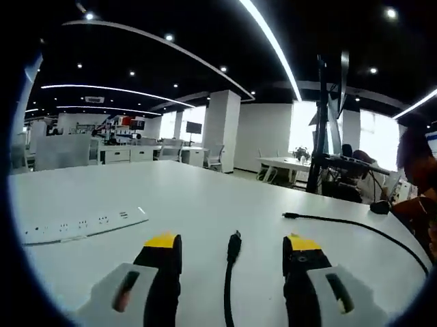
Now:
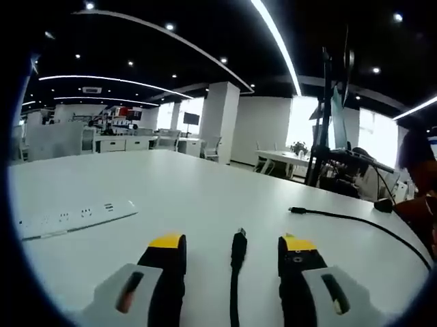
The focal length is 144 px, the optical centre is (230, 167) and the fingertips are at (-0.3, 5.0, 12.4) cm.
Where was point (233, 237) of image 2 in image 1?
[229, 238]
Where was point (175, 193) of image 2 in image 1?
[180, 202]
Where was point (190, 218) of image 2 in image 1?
[194, 223]
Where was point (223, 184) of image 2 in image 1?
[224, 193]
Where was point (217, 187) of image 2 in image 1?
[218, 196]
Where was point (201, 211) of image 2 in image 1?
[204, 217]
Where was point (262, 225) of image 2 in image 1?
[258, 229]
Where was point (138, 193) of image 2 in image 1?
[146, 202]
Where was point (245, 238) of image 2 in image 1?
[240, 239]
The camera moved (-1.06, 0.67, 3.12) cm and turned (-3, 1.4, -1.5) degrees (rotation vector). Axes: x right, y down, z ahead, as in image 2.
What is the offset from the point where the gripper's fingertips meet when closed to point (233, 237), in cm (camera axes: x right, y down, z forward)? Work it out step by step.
Same point in image 1: (229, 238)
Lens distortion: small
With the camera's turn undone = (229, 238) rotated by (3, -1.4, 1.5) degrees = (224, 229)
Disparity in x = 224 − 233 = -9 px, too small to triangulate
Depth by eye ≈ 16.1 cm
Right of the camera ≈ 0.4 cm
Down from the camera ≈ 8.5 cm
From the fingertips = (right, down, depth) − fingertips = (0.4, 8.5, 16.1) − (-0.3, 5.0, 12.4) = (0.7, 3.5, 3.7) cm
Would the fingertips close on that exact spot? no
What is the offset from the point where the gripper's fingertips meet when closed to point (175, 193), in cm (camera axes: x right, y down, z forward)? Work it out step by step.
Same point in image 1: (180, 202)
Lens distortion: small
With the camera's turn undone = (180, 202) rotated by (3, -1.4, 1.5) degrees = (176, 193)
Disparity in x = 176 − 175 = 1 px, too small to triangulate
Depth by eye ≈ 26.1 cm
Right of the camera ≈ -10.5 cm
Down from the camera ≈ 5.1 cm
From the fingertips = (right, down, depth) − fingertips = (-10.5, 5.1, 26.1) − (-0.3, 5.0, 12.4) = (-10.2, 0.1, 13.7) cm
Would the fingertips close on that exact spot? no
